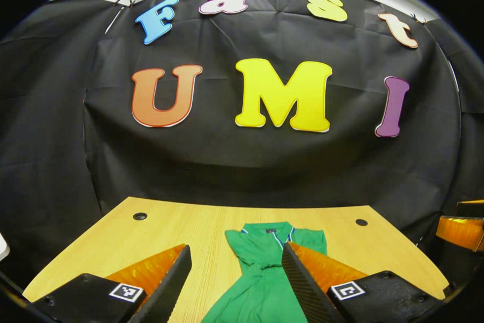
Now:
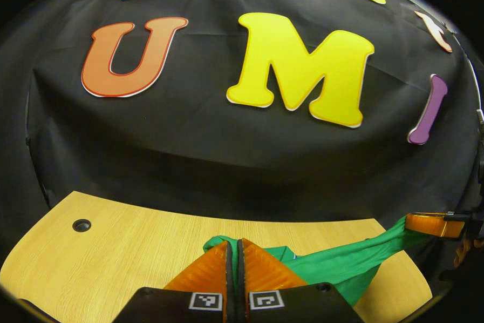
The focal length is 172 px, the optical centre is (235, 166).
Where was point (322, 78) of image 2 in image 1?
[296, 101]
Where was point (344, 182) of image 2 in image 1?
[330, 173]
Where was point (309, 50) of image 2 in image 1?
[284, 82]
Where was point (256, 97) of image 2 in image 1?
[254, 121]
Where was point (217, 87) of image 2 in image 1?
[228, 115]
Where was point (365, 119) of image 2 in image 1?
[331, 125]
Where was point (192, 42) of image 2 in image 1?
[207, 84]
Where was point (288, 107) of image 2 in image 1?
[276, 125]
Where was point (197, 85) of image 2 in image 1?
[216, 117]
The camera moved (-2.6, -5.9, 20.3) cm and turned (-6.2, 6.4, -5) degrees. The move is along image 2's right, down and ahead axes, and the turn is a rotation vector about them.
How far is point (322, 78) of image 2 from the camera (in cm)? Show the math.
Match in image 1: (296, 101)
Lens distortion: too large to triangulate
Depth ≈ 30.9 cm
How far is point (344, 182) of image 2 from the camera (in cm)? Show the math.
Match in image 1: (330, 173)
Lens distortion: too large to triangulate
Depth ≈ 43.8 cm
